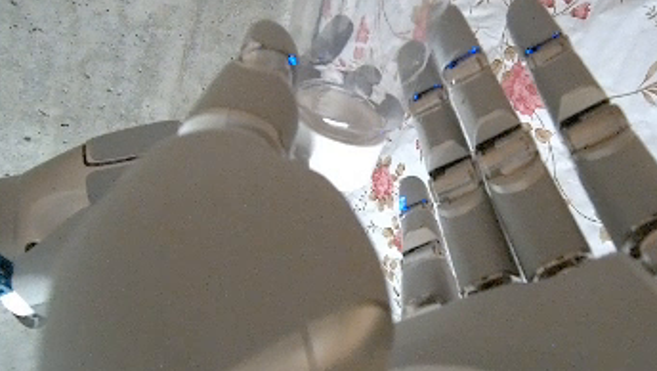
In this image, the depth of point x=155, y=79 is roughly 88 cm.
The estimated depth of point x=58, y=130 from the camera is 84 cm.
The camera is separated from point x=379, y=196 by 77 cm.
